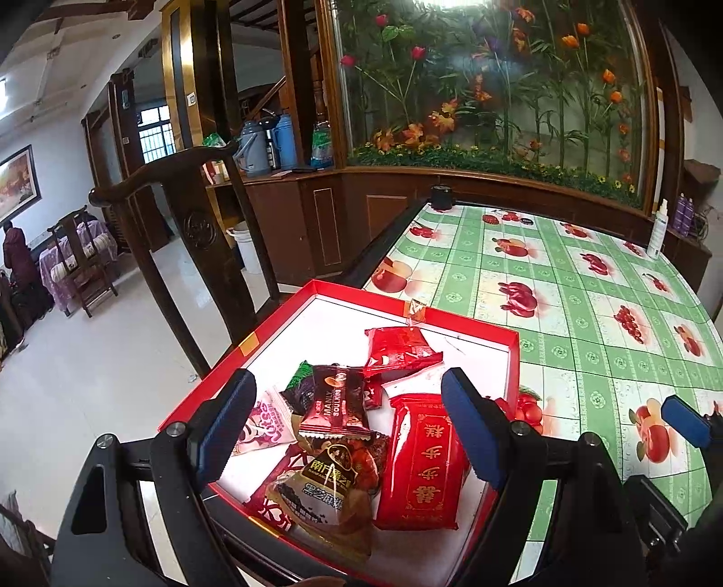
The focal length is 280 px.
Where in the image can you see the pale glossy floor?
(82,361)

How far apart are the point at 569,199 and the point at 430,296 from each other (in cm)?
123.6

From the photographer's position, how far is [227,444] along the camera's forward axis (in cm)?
7.5

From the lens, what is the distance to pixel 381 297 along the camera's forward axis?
1.062 feet

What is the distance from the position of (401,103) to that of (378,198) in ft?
1.81

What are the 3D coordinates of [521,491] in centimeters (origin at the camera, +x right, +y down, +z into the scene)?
(4.1, 4.6, 4.3)

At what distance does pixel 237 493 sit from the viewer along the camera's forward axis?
163mm

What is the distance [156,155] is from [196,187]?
4.42 m

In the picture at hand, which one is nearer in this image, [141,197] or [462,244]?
[462,244]

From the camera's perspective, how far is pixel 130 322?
1705 millimetres

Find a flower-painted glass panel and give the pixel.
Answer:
[493,90]

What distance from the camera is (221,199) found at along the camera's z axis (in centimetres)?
182.3

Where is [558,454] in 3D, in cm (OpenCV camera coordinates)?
(6.1, 4.6, 5.3)

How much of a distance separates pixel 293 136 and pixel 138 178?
1252mm

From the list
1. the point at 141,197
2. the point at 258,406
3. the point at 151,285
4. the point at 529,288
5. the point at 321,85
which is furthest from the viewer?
the point at 141,197

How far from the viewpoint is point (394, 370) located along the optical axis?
212mm

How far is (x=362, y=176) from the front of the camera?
1.41 metres

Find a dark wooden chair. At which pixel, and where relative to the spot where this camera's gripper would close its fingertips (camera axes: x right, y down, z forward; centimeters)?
(213, 259), offset (-31.9, -12.1, 47.4)

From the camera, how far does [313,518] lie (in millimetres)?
122

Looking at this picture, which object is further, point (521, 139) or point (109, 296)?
point (109, 296)
